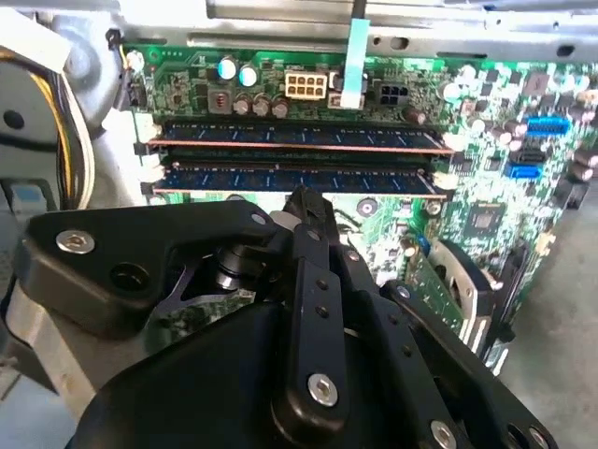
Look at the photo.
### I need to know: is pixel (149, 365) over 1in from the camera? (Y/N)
Y.

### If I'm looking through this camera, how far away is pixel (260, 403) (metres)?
0.062m.

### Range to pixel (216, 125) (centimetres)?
17.4cm.

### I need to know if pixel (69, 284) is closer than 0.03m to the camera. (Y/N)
N.

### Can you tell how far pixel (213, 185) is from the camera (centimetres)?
17.3cm.

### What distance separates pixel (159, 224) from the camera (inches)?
3.3in.

